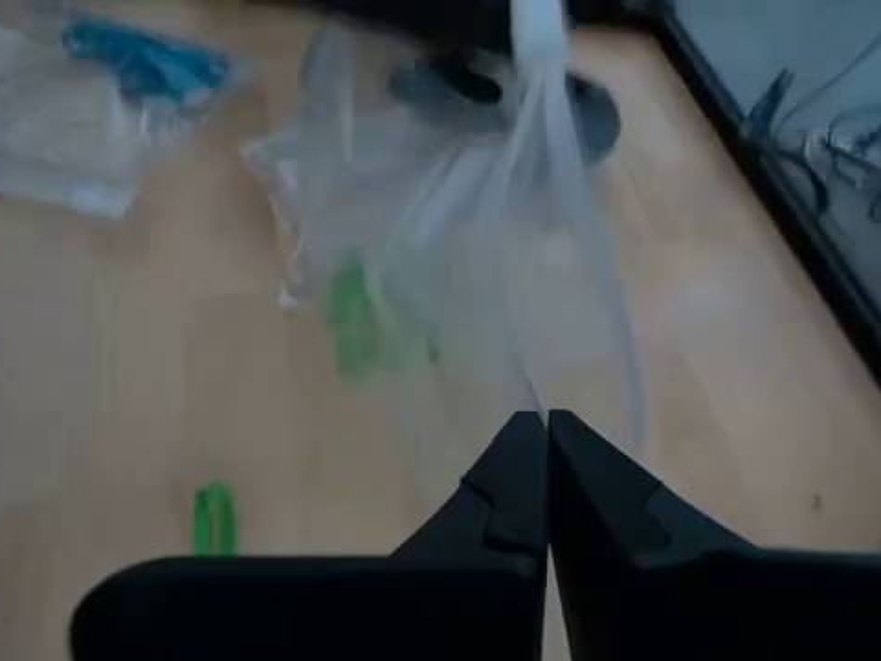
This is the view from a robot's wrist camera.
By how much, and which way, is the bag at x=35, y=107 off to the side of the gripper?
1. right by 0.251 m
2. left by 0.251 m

2. left by 0.251 m

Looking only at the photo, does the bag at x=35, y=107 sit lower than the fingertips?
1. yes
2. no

2. no

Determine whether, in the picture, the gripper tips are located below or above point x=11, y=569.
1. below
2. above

2. above

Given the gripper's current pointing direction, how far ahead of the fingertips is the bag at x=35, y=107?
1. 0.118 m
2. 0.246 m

2. 0.246 m

